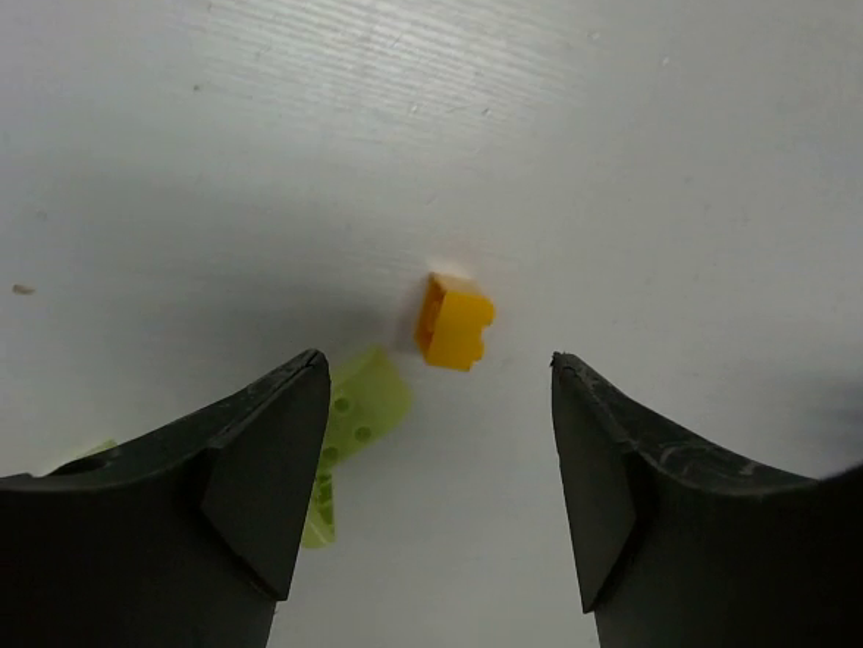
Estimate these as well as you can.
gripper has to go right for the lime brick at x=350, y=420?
No.
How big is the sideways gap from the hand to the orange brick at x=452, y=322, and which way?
Right: 0.003 meters.
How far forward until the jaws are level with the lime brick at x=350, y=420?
0.031 meters.
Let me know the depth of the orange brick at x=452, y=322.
0.228 meters.
